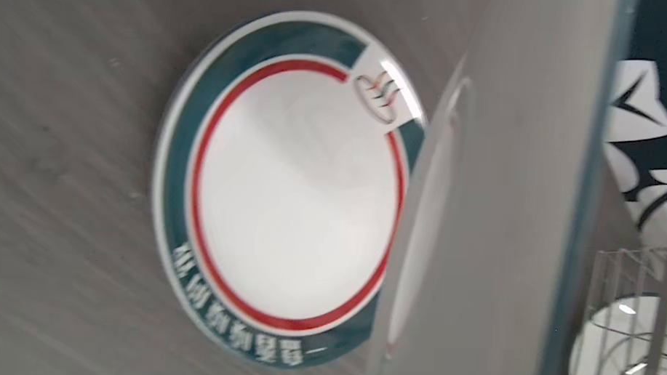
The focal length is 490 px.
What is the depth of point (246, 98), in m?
0.276
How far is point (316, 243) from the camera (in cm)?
31.4
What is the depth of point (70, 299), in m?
0.240
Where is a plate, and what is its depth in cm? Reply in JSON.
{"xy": [290, 137], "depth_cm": 30.0}
